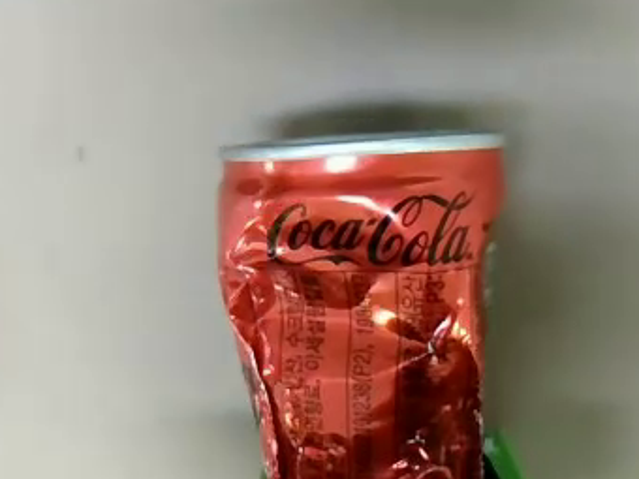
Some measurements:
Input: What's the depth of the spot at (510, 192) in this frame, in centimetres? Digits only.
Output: 14.4
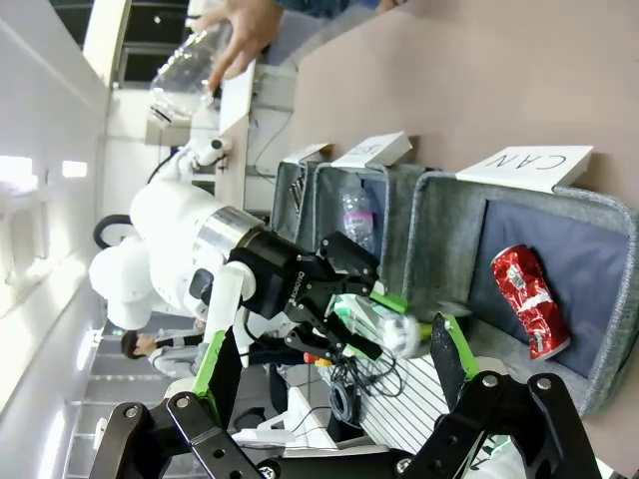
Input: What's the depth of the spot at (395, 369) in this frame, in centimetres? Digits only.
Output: 88.0
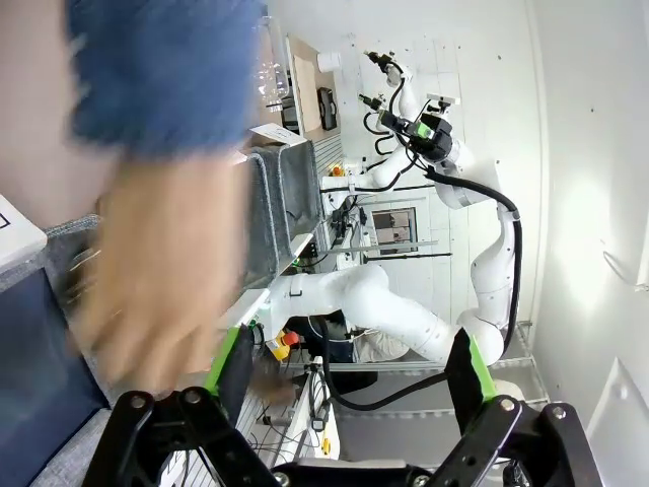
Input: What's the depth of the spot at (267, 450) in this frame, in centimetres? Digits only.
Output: 93.2
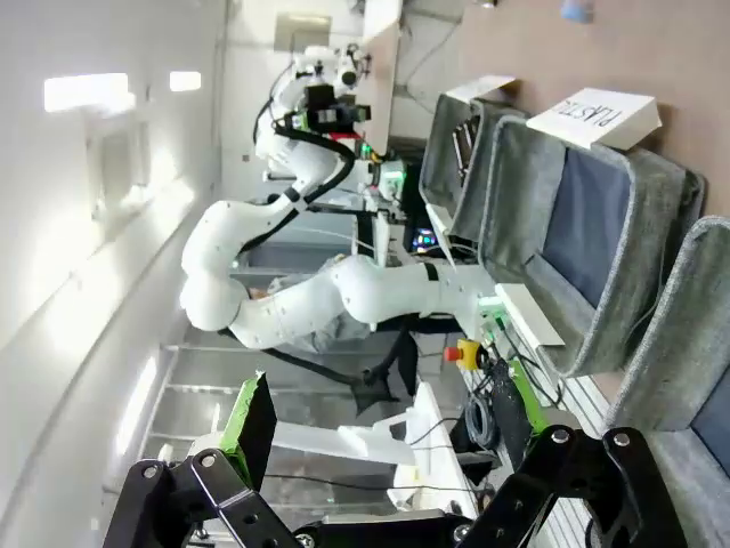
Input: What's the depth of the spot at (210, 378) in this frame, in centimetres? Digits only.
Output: 345.4
